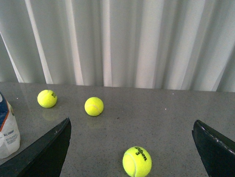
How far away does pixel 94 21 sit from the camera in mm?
612

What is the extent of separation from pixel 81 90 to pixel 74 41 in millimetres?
223

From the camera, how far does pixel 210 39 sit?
616 mm

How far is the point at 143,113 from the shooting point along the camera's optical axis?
553 millimetres

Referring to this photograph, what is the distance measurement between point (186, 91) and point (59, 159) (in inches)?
28.43

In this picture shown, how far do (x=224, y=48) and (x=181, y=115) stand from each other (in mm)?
344

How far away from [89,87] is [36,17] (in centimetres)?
36.1

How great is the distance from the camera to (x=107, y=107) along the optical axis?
58.4cm

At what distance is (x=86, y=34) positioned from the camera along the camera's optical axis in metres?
0.630

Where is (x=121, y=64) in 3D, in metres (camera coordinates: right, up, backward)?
(0.019, 0.121, -0.687)

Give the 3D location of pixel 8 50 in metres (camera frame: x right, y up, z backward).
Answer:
(-0.498, 0.181, -0.659)

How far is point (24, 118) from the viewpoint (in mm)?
518

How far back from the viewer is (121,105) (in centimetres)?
59.6

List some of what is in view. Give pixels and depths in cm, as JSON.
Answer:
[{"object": "can", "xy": [8, 129], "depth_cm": 35.6}]

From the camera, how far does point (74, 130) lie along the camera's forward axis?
47.2cm

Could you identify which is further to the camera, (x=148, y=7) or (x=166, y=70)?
(x=166, y=70)

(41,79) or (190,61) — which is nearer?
(190,61)
